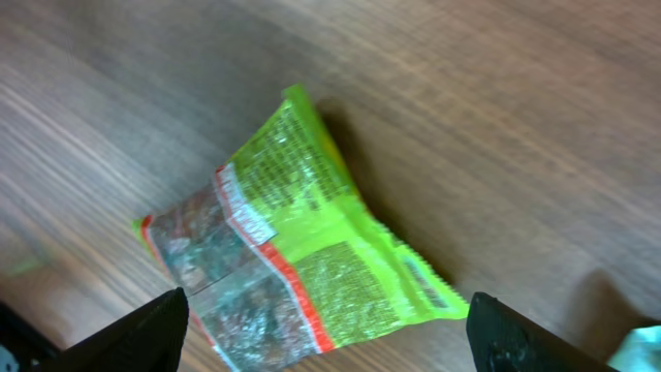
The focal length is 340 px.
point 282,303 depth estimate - 7.4 inches
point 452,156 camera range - 6.5 inches
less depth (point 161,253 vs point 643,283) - point 643,283
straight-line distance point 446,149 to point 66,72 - 10.0 inches
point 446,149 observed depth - 6.5 inches
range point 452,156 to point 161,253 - 6.9 inches
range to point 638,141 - 5.5 inches
